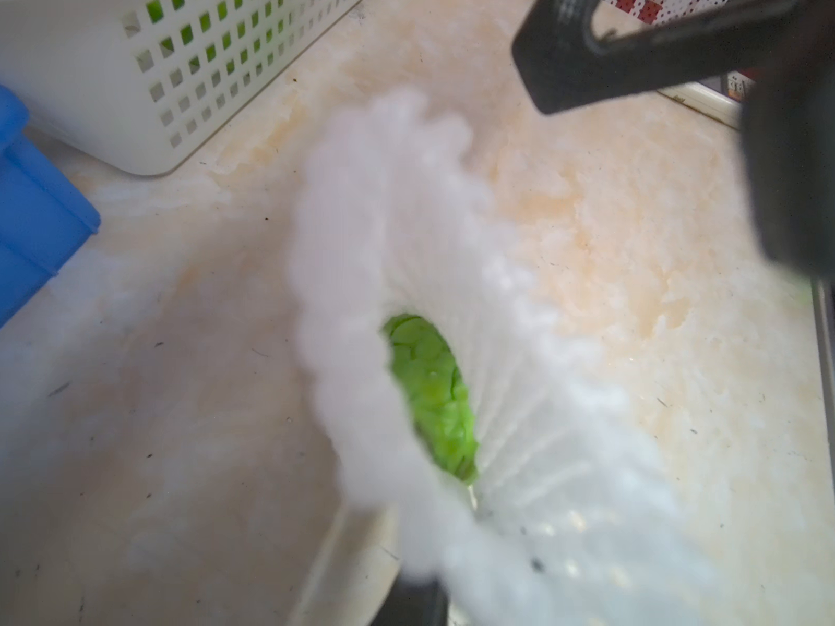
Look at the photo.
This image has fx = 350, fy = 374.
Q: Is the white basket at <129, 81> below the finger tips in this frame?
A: no
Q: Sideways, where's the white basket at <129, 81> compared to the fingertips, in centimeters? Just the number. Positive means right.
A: -13.1
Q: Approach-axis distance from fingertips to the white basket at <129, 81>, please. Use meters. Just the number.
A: 0.095
